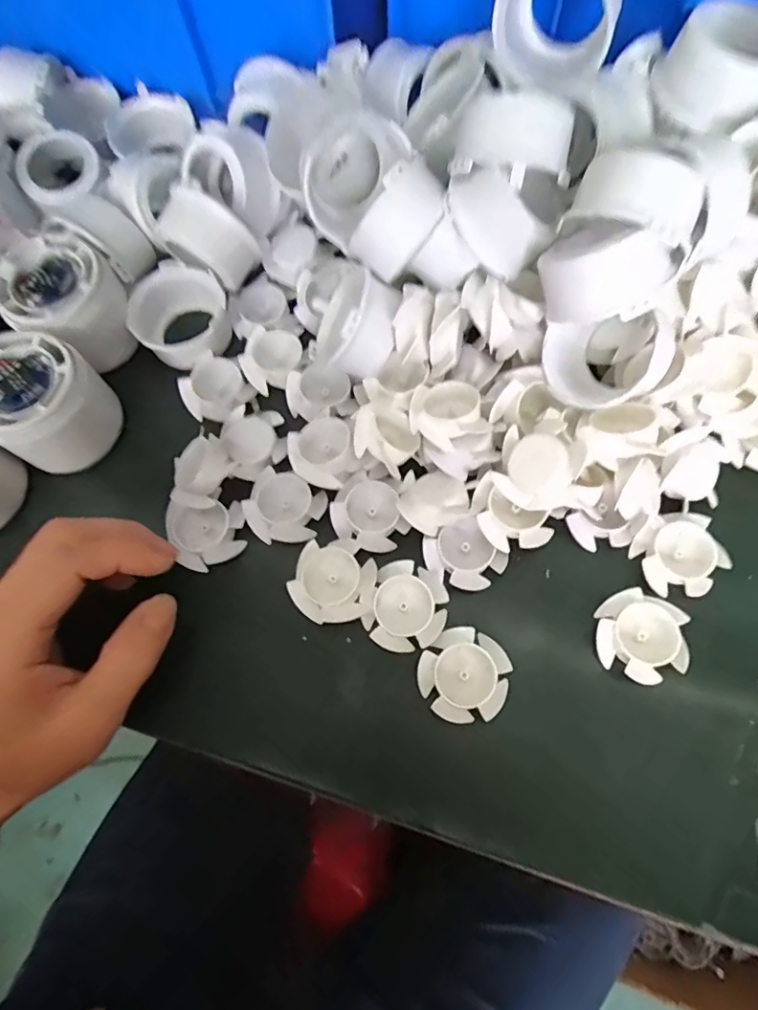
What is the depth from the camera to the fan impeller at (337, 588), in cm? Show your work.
Edges: (285, 585), (375, 585)
Real size parallel to the image plane ≈ 4.3 cm
Size in the image = 375 - 285 = 90 px
Focal length ≈ 540 px
Distance = focal length · real size / size in the image = 540 · 4.3 / 90 = 25.8 cm
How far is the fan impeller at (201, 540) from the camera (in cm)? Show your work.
Edges: (168, 541), (246, 541)
Real size parallel to the image plane ≈ 3.9 cm
Size in the image = 246 - 168 = 78 px
Distance = focal length · real size / size in the image = 540 · 3.9 / 78 = 27.0 cm
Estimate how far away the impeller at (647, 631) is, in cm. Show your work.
Edges: (640, 588), (640, 685)
Real size parallel to the image plane ≈ 4.5 cm
Size in the image = 685 - 588 = 97 px
Distance = focal length · real size / size in the image = 540 · 4.5 / 97 = 25.1 cm
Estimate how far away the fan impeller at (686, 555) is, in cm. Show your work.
Edges: (628, 557), (729, 557)
Real size parallel to the image plane ≈ 4.9 cm
Size in the image = 729 - 628 = 101 px
Distance = focal length · real size / size in the image = 540 · 4.9 / 101 = 26.2 cm
